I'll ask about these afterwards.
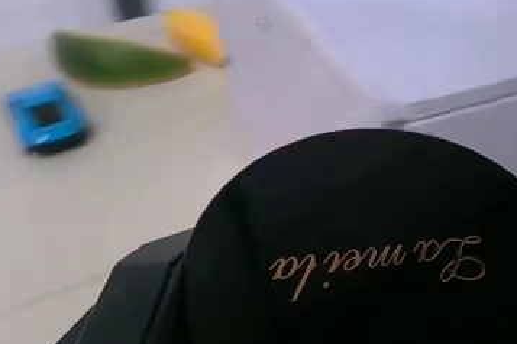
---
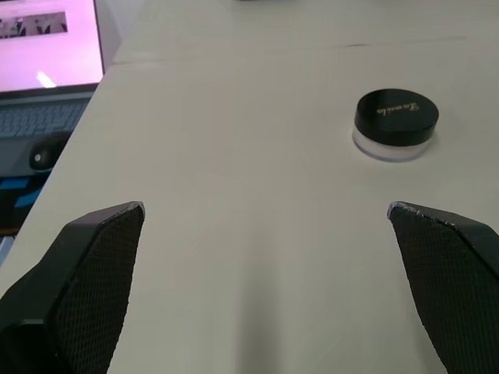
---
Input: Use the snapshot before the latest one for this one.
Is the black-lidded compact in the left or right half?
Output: right
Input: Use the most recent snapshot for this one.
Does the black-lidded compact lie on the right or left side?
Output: right
